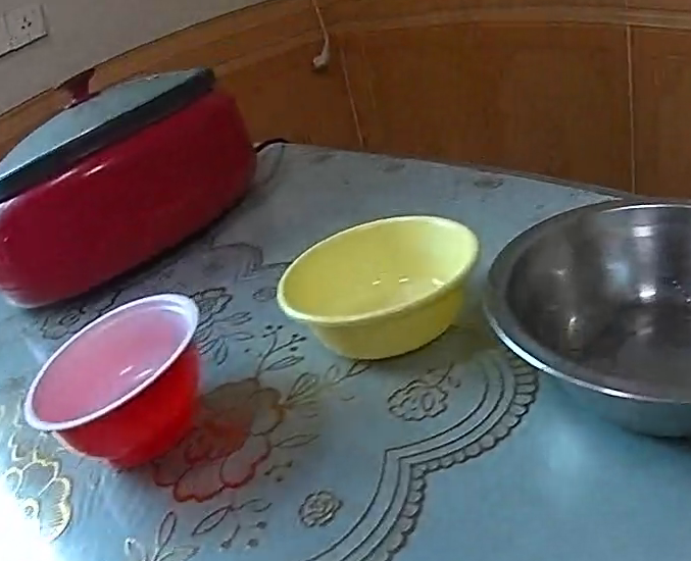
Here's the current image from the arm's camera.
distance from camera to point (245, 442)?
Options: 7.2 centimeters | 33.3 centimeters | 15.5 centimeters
33.3 centimeters
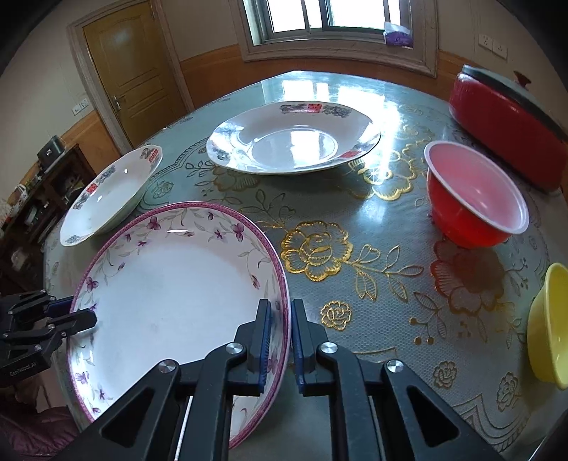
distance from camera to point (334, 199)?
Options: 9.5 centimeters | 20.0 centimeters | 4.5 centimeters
20.0 centimeters
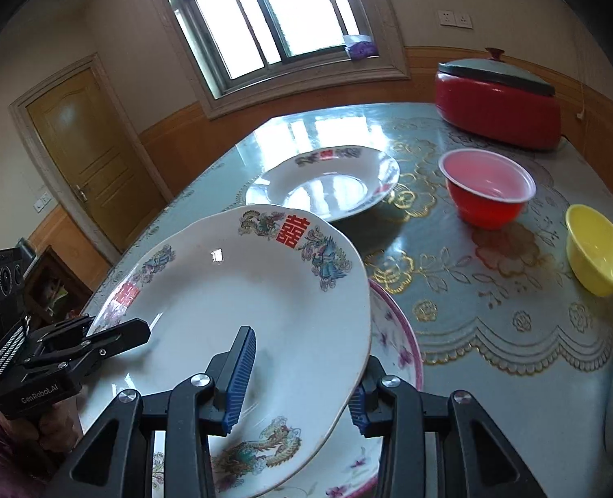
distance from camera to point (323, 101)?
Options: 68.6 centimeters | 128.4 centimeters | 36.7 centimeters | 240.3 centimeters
128.4 centimeters
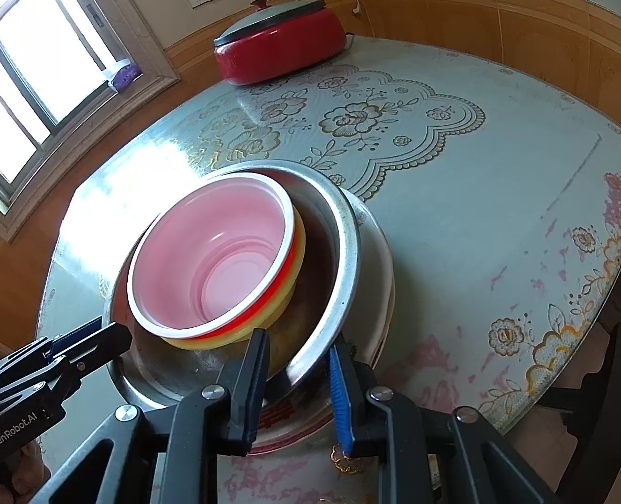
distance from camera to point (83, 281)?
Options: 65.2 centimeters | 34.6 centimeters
34.6 centimeters
